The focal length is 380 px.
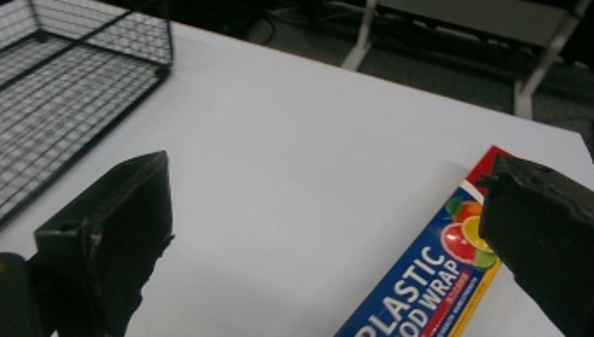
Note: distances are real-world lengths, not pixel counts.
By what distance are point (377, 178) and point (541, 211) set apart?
0.294 metres

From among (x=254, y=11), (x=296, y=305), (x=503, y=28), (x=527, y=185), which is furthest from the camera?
(x=254, y=11)

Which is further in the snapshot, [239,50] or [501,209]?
[239,50]

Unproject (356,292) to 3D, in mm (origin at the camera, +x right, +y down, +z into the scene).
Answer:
(44, 93, 285)

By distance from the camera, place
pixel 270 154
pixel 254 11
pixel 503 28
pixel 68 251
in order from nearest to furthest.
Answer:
1. pixel 68 251
2. pixel 270 154
3. pixel 503 28
4. pixel 254 11

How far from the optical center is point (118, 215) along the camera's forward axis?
68 mm

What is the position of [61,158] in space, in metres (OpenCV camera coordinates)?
(-0.217, -0.010, 0.339)

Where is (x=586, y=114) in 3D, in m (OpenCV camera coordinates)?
(1.322, -0.246, 1.730)

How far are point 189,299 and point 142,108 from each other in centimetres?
22.7

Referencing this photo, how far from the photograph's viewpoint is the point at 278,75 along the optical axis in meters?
0.476

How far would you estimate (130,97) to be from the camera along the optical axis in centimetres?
40.8

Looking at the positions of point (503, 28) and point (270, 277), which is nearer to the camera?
point (270, 277)

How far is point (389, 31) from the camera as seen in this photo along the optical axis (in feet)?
6.526

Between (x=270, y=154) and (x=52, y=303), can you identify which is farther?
(x=270, y=154)

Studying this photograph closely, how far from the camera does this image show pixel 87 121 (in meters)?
0.375

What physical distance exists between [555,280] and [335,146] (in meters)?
0.324

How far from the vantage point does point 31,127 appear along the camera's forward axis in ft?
1.185

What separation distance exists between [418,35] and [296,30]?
2.162 feet

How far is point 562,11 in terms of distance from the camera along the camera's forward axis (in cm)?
151.9

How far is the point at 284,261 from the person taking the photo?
296 millimetres

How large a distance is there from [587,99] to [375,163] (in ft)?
6.525

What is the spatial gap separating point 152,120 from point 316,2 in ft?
6.287

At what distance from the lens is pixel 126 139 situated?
0.368m
